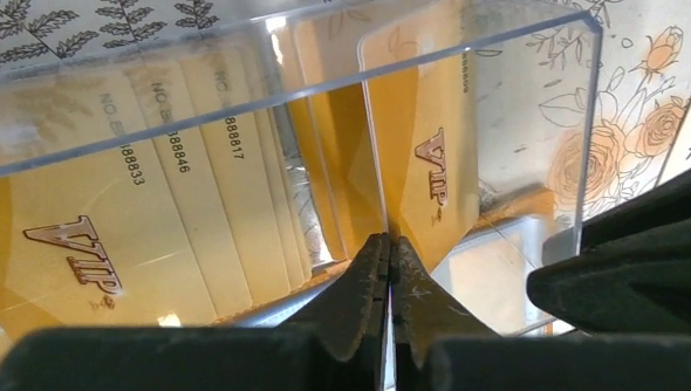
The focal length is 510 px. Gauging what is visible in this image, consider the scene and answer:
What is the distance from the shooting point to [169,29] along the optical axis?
139 mm

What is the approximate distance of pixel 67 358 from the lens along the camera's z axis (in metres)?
0.035

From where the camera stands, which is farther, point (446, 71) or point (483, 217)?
point (483, 217)

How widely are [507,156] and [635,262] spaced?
0.088 metres

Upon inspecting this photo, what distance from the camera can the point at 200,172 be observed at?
0.144 meters

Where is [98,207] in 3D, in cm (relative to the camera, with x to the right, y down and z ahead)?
(-6.5, 0.3, 14.0)

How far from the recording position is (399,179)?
0.463 ft

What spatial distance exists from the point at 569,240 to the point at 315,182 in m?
0.082

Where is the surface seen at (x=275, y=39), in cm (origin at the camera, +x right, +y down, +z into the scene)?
(-1.8, -4.2, 13.6)

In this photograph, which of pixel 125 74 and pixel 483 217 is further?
pixel 483 217

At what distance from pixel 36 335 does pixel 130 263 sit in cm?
12.1

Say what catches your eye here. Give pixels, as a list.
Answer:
- clear box (512,95)

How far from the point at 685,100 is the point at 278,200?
0.185 m

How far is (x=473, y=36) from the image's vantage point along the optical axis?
12.0 centimetres

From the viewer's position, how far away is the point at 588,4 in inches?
6.74

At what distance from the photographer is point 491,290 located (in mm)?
215

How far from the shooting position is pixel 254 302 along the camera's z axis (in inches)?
6.99

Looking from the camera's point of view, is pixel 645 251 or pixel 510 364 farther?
pixel 645 251
